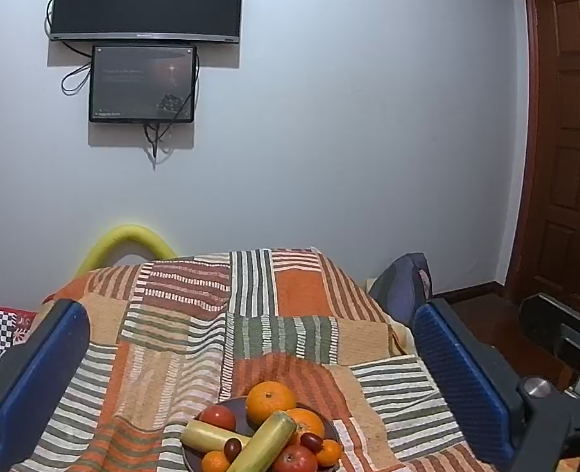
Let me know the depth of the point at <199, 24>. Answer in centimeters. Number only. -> 126.6
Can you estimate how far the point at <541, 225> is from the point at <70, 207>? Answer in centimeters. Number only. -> 238.5
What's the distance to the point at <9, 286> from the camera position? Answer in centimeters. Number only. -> 134.7
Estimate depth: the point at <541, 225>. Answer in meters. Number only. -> 1.952
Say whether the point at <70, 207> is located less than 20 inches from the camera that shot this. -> no
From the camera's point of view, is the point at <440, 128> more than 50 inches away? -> yes
